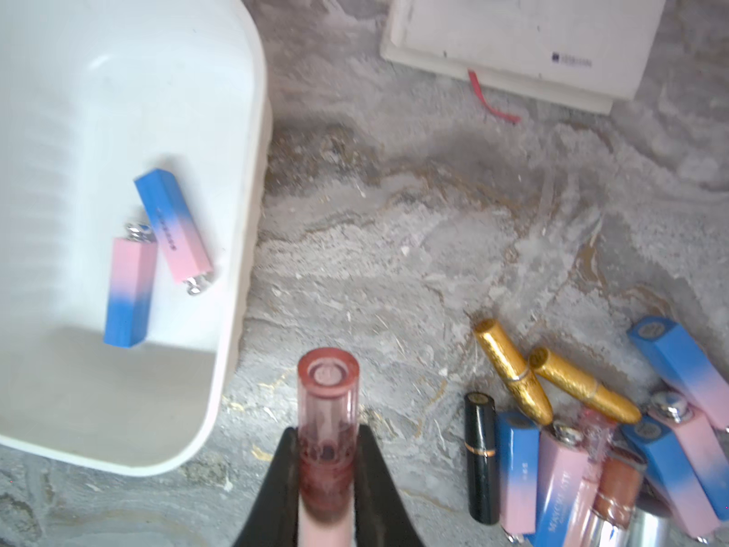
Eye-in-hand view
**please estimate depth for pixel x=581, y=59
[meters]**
0.196 meters

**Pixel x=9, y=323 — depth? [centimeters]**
16.3 centimeters

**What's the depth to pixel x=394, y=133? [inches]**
8.3 inches

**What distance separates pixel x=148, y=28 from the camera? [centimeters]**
18.4 centimeters

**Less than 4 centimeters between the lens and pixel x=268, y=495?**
no

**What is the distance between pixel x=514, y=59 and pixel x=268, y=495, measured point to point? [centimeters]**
23.7 centimeters

